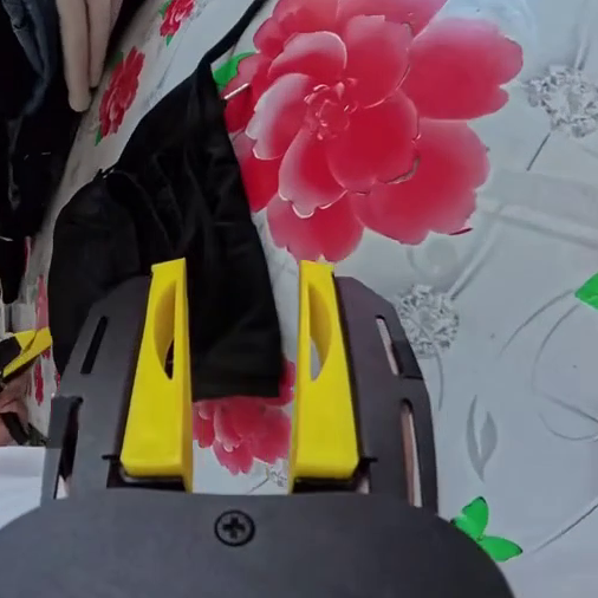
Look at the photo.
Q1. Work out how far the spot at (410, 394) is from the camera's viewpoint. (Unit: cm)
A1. It's 7.9 centimetres away.

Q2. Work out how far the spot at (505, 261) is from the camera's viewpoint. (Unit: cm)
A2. It's 12.6 centimetres away.

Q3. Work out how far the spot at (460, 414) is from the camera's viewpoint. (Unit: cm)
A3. It's 13.7 centimetres away.

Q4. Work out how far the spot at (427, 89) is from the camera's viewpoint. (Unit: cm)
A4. It's 13.8 centimetres away.

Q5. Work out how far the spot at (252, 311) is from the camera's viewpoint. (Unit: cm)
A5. It's 19.7 centimetres away.

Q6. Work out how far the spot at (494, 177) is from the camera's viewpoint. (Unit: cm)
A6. It's 12.6 centimetres away.

